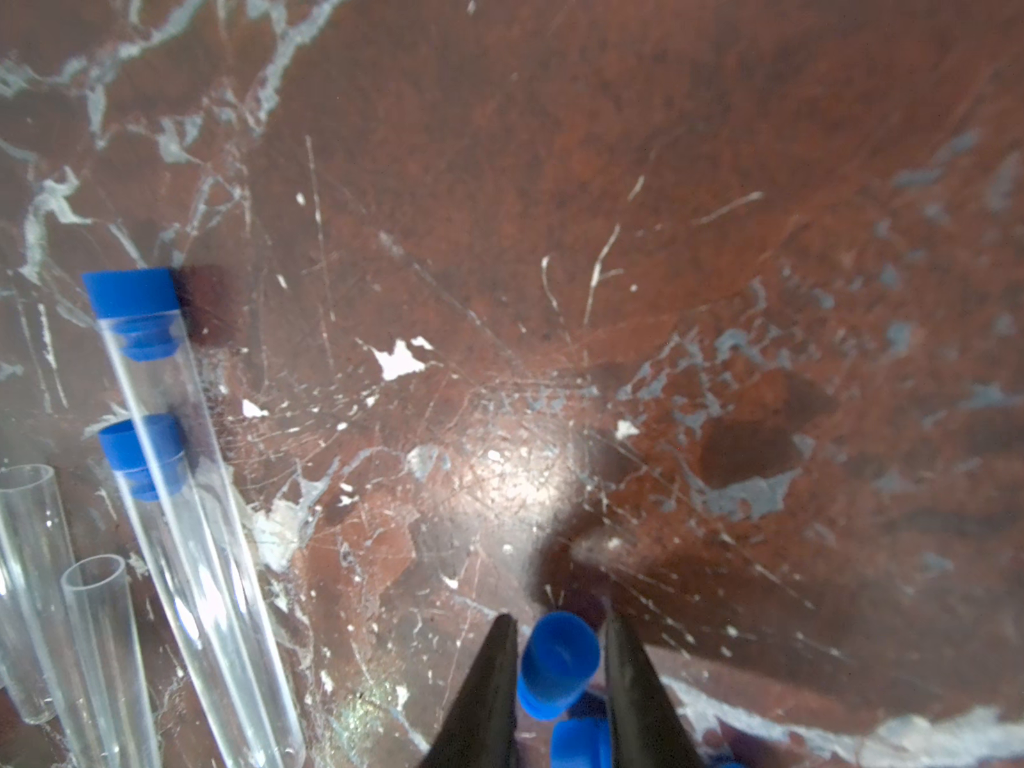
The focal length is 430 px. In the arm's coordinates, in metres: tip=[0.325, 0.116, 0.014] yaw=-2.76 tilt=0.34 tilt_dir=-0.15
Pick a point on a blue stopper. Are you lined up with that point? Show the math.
Blue stopper: pixel (557, 659)
Where the gripper would land: (564, 620)
Gap right in the picture ≈ -0.001 m
Gap up in the picture ≈ -0.005 m
Picture right, in the arm's axes = (cos(yaw), sin(yaw)) = (cos(-2.76), sin(-2.76)) = (-0.928, -0.372)
Picture up, in the arm's axes = (-sin(yaw), cos(yaw)) = (0.372, -0.928)
Move = gap right · picture right + gap up · picture up = -0.001 · (-0.928, -0.372) + (-0.005) · (0.372, -0.928) = (-0.001, 0.005) m
Goal = tip + move = (0.325, 0.116) + (-0.001, 0.005) = (0.324, 0.121) m
Distance to move = √((-0.001)² + 0.005²) = 0.005 m
Lined up (within 0.02 m)? 0.005 < 0.02, so yes
